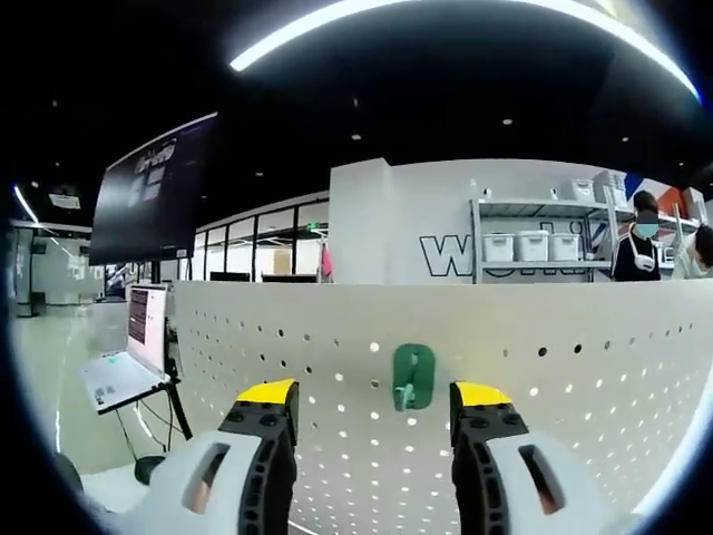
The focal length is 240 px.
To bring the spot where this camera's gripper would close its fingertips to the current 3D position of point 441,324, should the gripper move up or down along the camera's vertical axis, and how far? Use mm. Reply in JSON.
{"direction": "up", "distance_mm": 27}

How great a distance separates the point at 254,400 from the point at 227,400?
0.199m

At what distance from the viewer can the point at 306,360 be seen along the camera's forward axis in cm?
16.0

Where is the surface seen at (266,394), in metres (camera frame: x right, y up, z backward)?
(-0.044, -0.051, -0.083)

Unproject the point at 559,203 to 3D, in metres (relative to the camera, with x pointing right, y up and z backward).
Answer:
(1.763, 0.653, -1.589)

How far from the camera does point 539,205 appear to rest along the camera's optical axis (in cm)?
174.8

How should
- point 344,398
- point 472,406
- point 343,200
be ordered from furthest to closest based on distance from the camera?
point 343,200 → point 344,398 → point 472,406

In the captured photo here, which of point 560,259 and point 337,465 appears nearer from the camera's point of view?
point 337,465

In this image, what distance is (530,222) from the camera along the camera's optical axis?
83.23 inches

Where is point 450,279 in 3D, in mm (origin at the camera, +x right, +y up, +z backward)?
(877, -60, -2462)

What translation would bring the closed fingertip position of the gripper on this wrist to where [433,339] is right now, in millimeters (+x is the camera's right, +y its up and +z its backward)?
(25, 18, 0)

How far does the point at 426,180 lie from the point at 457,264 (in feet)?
3.492

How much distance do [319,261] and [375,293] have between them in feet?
8.505

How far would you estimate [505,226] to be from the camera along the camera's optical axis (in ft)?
7.266

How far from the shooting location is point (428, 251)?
2570mm

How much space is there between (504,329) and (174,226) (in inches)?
22.33

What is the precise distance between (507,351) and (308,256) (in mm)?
3792

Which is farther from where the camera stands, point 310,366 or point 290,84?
point 290,84

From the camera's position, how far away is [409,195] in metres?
2.662

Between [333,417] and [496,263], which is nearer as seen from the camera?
[333,417]

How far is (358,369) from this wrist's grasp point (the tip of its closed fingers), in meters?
0.027

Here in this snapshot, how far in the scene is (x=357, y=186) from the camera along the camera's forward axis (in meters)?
2.770

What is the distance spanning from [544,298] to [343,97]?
2.536 metres

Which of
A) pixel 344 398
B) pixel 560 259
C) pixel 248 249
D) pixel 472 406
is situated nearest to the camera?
pixel 472 406

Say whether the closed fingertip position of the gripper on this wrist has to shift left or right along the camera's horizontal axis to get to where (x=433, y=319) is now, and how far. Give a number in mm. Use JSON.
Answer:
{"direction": "right", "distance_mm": 25}

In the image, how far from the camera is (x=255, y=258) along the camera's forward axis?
4.150 meters

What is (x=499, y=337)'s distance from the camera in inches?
4.47
